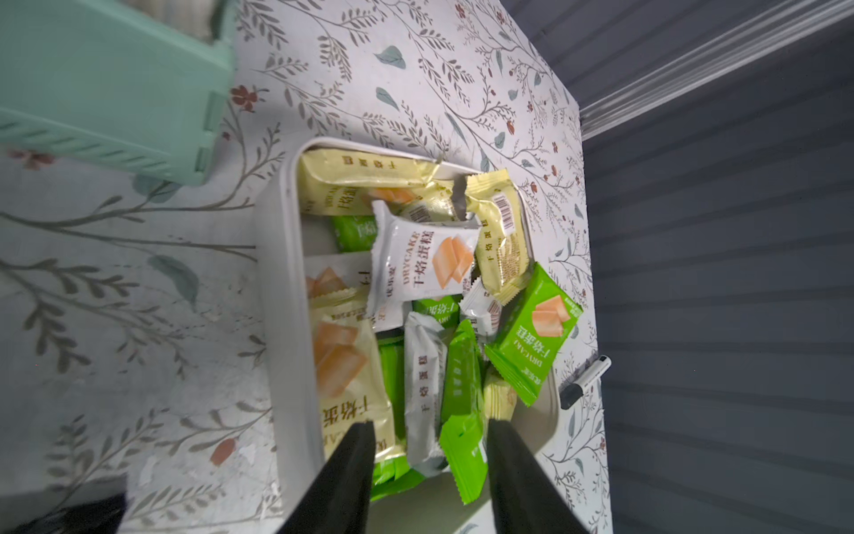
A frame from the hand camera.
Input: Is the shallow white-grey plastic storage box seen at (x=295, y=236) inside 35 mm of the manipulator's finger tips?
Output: No.
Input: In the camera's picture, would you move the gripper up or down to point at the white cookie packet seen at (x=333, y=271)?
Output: up
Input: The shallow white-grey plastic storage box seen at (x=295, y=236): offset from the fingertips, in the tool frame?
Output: Left: 52 mm, up: 44 mm and forward: 50 mm.
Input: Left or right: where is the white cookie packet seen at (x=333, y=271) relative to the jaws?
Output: left
